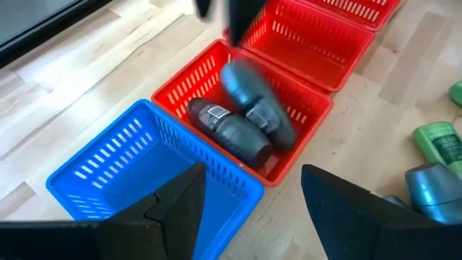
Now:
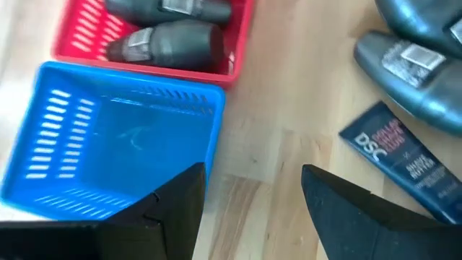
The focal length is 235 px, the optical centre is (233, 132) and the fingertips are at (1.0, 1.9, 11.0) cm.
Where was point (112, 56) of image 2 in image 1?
[190, 110]
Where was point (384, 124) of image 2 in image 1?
out of view
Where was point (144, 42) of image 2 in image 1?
[217, 117]
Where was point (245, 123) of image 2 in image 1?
[262, 218]
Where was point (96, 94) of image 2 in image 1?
[159, 134]
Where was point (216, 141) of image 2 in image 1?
[239, 226]
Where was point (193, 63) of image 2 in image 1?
[239, 156]
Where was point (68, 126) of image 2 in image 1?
[125, 148]
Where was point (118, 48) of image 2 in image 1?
[198, 106]
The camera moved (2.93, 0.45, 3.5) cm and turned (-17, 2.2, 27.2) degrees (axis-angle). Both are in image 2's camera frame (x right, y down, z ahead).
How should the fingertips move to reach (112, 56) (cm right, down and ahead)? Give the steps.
Match in image 1: (190, 110)
Lens distortion: small
With the camera's turn undone = (190, 110) rotated by (17, -2.2, -27.2) degrees = (155, 65)
Disparity in x = 155 − 112 = 43 px
Pixels from centre = 155 − 233 = -78 px
Depth = (focal length × move right − pixels from centre × move ahead) / disparity = (235 × 2.93 − (-78) × 3.5) / 43 = (688.55 − (-273)) / 43 = 961.55 / 43 = 22.4 cm
Right of the camera ≈ -11.7 cm
Down from the camera ≈ -7.3 cm
Offset = (right, down, depth) − fingertips = (-11.7, -7.3, 22.4) − (1.0, 1.9, 11.0) = (-12.7, -9.2, 11.4) cm
Between the fingers? no
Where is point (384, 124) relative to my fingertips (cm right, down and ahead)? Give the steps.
Match in image 1: out of view, so can't triangulate
Depth by eye ≈ 19.1 cm
Right of the camera ≈ 12.5 cm
Down from the camera ≈ -0.6 cm
Offset = (right, down, depth) − fingertips = (12.5, -0.6, 19.1) − (1.0, 1.9, 11.0) = (11.5, -2.5, 8.1) cm
Between the fingers? no
